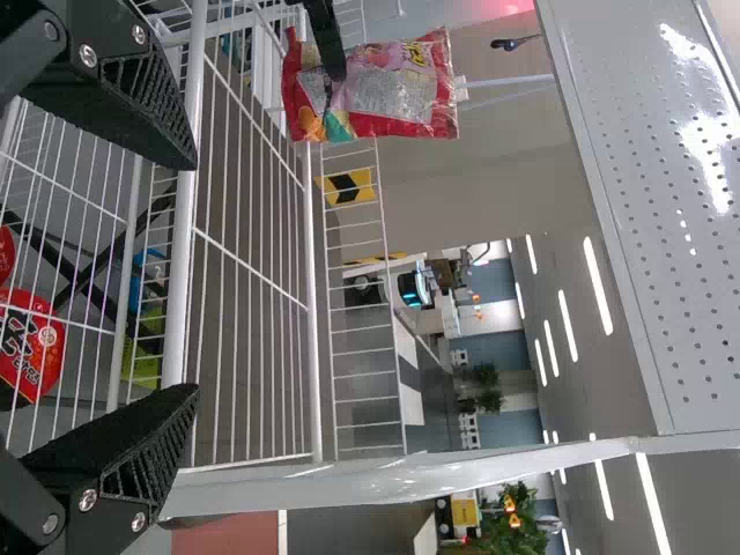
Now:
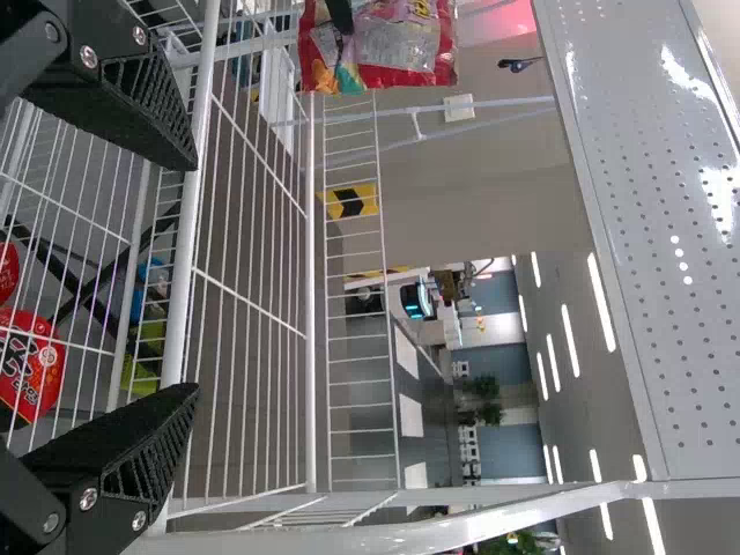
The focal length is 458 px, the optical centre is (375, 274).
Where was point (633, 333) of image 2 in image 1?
[635, 291]
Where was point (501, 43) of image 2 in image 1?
[491, 23]
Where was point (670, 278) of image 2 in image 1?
[671, 235]
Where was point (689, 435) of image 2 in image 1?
[694, 389]
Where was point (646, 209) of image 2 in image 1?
[646, 169]
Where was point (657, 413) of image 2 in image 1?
[661, 369]
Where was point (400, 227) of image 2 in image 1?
[396, 212]
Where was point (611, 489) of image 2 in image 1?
[617, 444]
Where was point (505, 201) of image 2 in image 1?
[501, 183]
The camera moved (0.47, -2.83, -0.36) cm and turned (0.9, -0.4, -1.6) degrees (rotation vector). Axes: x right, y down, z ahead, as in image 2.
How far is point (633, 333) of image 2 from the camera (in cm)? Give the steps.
Match in image 1: (635, 291)
Lens distortion: small
Corrected for the turn = (635, 291) rotated by (-0.9, 0.4, 1.6) degrees = (639, 306)
Disparity in y = 306 − 333 = -27 px
Pixels from centre = 306 − 274 = 32 px
Depth = (focal length × move down − pixels from centre × move ahead) / disparity = (458 × (-2.83) − 32 × (-0.36)) / (-27) = (-1296.14 − (-11.52)) / (-27) = -1284.62 / (-27) = 47.6 cm
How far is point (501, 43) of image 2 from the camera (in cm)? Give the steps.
Match in image 1: (491, 23)
Lens distortion: small
Corrected for the turn = (491, 23) rotated by (-0.9, 0.4, 1.6) degrees = (500, 35)
Disparity in y = 35 − 43 = -8 px, too small to triangulate
Depth ≈ 188.3 cm
